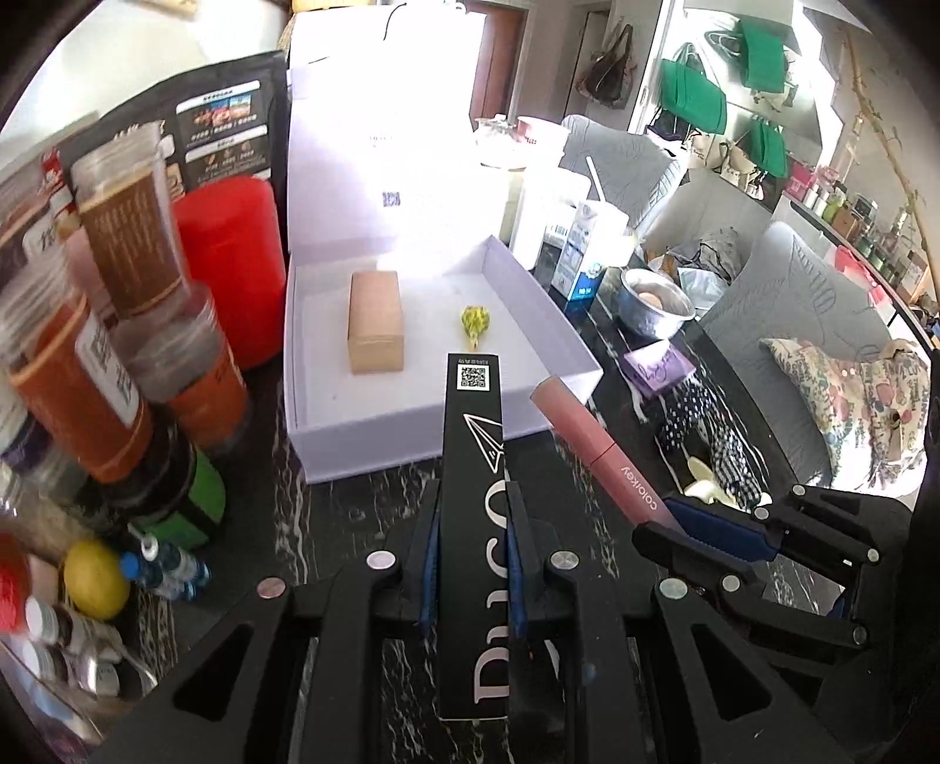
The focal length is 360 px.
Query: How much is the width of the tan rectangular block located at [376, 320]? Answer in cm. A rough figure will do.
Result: 4 cm.
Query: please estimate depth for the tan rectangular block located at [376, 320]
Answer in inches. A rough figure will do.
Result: 11 in.
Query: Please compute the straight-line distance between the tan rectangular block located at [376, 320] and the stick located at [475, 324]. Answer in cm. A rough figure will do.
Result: 9 cm.
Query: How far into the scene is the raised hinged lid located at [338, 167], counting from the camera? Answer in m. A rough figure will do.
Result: 0.32 m.
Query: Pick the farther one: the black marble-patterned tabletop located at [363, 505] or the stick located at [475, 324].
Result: The stick.
